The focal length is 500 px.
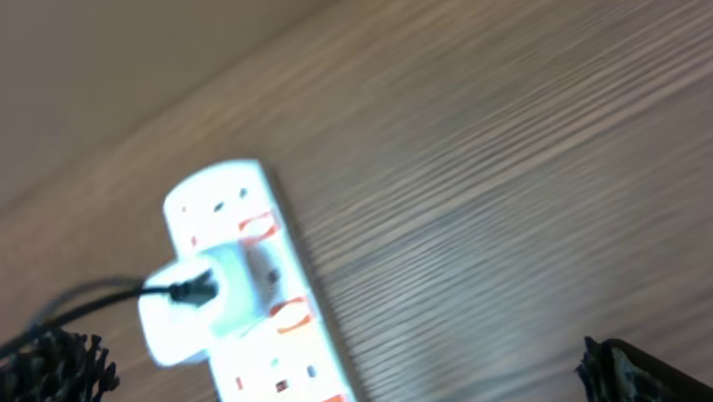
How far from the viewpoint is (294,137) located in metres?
0.325

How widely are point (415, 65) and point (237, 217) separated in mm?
144

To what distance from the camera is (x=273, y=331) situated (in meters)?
0.269

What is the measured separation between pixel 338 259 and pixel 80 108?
0.208m

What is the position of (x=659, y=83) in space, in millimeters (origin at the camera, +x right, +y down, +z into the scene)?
(163, -63, 266)

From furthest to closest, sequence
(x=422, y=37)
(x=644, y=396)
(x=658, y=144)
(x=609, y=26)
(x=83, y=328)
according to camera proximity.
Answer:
(x=83, y=328), (x=422, y=37), (x=609, y=26), (x=658, y=144), (x=644, y=396)

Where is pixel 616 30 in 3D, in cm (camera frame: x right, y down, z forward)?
(14.8, -9.7, 28.1)

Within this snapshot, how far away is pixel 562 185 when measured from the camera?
0.268 meters

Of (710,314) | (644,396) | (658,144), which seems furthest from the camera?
(658,144)

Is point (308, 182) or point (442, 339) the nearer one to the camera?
point (442, 339)

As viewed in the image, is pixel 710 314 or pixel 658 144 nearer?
pixel 710 314

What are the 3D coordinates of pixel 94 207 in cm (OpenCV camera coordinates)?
(-19.2, 0.4, 36.3)

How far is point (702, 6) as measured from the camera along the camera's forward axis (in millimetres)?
268

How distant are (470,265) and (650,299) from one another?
8.6 cm

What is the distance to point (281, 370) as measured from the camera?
264 millimetres

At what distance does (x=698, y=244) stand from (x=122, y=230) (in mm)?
347

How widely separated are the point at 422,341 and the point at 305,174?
122mm

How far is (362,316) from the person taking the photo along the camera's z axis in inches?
11.13

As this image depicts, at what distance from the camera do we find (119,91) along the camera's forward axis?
33.8 centimetres

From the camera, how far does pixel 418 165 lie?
0.967 feet

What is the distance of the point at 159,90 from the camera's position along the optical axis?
13.86 inches

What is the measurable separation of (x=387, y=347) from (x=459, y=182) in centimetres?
10.0

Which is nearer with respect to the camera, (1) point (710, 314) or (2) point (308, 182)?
(1) point (710, 314)
